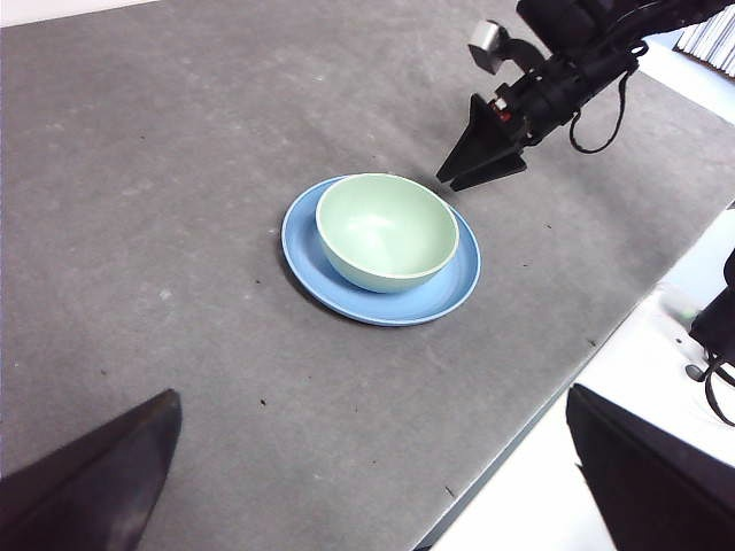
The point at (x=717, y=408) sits 19.1 in from the camera.
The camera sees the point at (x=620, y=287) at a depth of 22.5 in.
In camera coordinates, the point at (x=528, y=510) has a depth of 15.7 in.
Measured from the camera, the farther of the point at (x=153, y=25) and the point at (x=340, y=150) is the point at (x=153, y=25).
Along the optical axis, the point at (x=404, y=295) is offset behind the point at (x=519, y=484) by 3.4 in.
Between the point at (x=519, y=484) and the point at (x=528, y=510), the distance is 0.7 in.
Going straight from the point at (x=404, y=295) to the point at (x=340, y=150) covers 9.1 in.
